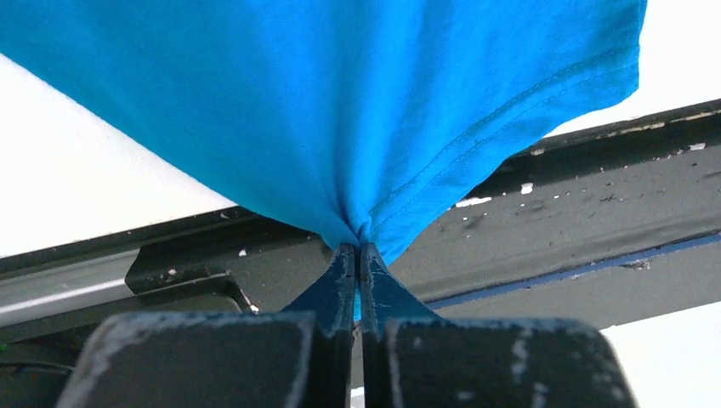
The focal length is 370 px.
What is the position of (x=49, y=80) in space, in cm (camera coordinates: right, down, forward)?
(-9.3, -3.7, 10.8)

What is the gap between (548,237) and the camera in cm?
17.5

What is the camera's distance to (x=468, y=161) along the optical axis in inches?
5.59

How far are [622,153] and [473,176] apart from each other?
7.1cm

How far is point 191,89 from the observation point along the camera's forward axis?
4.57 inches

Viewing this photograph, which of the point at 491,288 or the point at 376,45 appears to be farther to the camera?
the point at 491,288

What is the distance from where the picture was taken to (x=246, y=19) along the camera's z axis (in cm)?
10.5

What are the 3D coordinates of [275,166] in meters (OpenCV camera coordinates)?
(-0.032, -0.014, 0.133)

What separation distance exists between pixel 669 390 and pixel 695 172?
8.68 inches

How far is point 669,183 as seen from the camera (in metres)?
0.17

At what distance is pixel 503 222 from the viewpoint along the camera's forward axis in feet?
0.54

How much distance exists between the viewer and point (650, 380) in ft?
0.89

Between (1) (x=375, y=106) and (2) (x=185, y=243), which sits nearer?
(1) (x=375, y=106)

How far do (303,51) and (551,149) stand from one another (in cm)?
11.0

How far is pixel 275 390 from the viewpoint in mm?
30

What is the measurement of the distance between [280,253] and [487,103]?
10.3cm

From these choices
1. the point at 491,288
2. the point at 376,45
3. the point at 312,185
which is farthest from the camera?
the point at 491,288

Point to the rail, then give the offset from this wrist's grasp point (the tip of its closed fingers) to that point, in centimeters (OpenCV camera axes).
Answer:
(552, 212), offset (8.8, -1.5, 1.7)
